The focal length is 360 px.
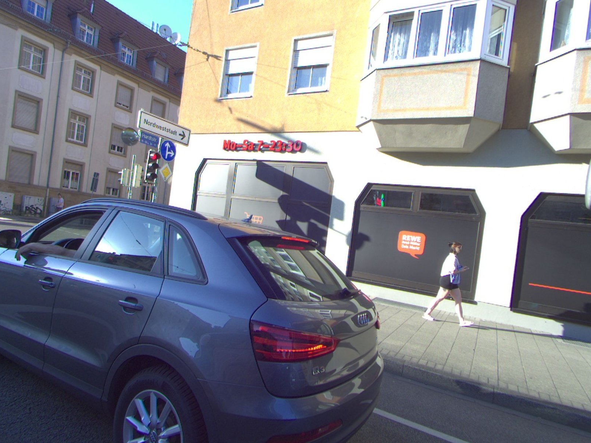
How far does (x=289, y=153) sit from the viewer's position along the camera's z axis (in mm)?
10551

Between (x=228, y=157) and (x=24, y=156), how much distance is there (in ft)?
63.0

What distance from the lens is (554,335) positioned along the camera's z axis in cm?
755

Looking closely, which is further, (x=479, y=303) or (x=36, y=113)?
(x=36, y=113)

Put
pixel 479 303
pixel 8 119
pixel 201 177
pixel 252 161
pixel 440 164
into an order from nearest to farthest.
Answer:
1. pixel 479 303
2. pixel 440 164
3. pixel 252 161
4. pixel 201 177
5. pixel 8 119

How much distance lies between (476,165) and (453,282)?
285cm

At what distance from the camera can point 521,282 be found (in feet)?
26.2

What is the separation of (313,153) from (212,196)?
3741 mm

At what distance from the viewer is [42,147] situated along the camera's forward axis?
23.5 meters

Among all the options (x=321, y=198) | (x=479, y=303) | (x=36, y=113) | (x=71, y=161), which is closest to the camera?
(x=479, y=303)

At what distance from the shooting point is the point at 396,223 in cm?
920

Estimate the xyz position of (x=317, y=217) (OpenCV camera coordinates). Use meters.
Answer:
(0.58, -0.10, 10.13)

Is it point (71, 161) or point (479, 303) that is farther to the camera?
point (71, 161)

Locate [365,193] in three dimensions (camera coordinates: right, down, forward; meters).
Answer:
(1.81, -0.69, 9.56)

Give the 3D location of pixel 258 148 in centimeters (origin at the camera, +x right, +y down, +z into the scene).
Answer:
(-113, -214, 1104)

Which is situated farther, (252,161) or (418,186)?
(252,161)

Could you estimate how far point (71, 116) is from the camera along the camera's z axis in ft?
82.4

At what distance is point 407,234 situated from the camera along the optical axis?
906 cm

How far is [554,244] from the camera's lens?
25.5ft

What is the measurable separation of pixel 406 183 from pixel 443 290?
112 inches

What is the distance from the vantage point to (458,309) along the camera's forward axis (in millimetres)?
7271

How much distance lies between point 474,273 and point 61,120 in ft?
87.9

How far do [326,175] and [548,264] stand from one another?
534cm
